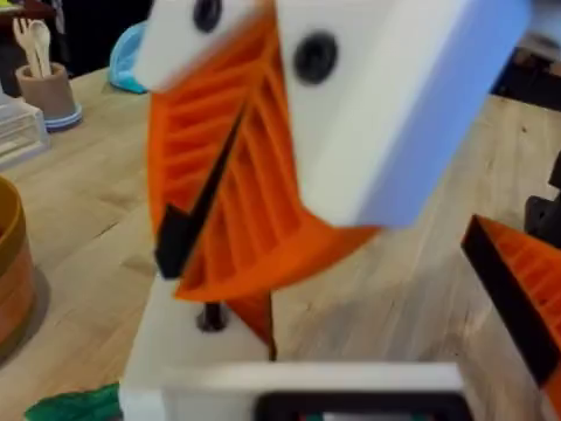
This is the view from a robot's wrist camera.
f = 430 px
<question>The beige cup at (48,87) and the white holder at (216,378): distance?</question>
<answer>about 53.4 centimetres</answer>
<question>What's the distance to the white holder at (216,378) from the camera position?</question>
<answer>about 10.2 centimetres</answer>
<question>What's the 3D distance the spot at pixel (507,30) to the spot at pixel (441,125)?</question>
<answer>about 2.3 centimetres</answer>
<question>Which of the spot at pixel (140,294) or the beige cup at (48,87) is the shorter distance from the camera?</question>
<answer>the spot at pixel (140,294)</answer>
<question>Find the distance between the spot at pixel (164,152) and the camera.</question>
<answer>about 14.8 centimetres</answer>
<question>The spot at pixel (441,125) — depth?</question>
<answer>about 9.6 centimetres</answer>
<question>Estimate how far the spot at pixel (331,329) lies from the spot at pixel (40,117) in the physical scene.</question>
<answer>about 40.6 centimetres</answer>
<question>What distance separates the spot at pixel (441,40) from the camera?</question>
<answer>about 8.5 centimetres</answer>
